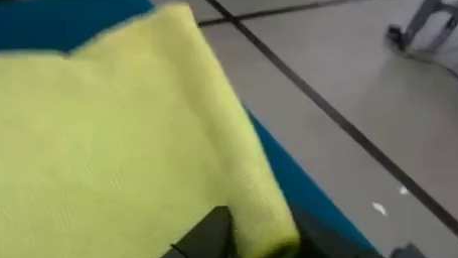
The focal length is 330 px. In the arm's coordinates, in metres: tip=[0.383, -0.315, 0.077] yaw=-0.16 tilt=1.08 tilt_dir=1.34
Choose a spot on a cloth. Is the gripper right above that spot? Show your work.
Cloth: at (77, 152)
Where the gripper would land: (255, 218)
Offset right in the picture ≈ -0.070 m
Offset up in the picture ≈ 0.034 m
Picture right, in the arm's axes = (cos(yaw), sin(yaw)) = (cos(-0.16), sin(-0.16)) = (0.987, -0.159)
Picture up, in the arm's axes = (-sin(yaw), cos(yaw)) = (0.159, 0.987)
Move = offset right × picture right + offset up × picture up = -0.070 × (0.987, -0.159) + 0.034 × (0.159, 0.987) = (-0.064, 0.045) m
Goal = tip + move = (0.383, -0.315) + (-0.064, 0.045) = (0.319, -0.270) m
Distance to move = √((-0.064)² + 0.045²) = 0.078 m
Lined up (within 0.02 m)? 0.078 ≥ 0.02, so no
